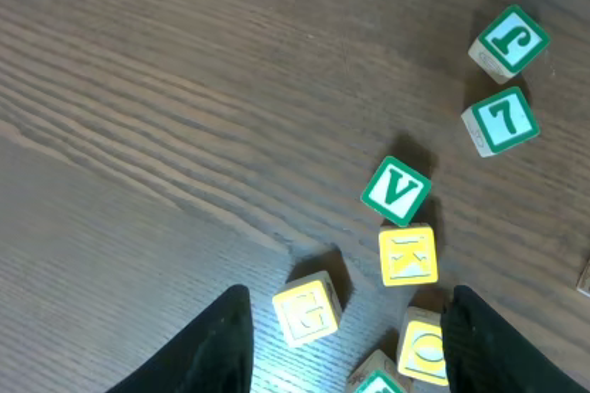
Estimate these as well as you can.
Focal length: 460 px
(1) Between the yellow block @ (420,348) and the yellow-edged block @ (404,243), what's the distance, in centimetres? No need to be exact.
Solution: 6 centimeters
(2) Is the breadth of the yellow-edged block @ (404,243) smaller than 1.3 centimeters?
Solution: No
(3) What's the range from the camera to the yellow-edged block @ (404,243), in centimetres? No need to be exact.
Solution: 25 centimeters
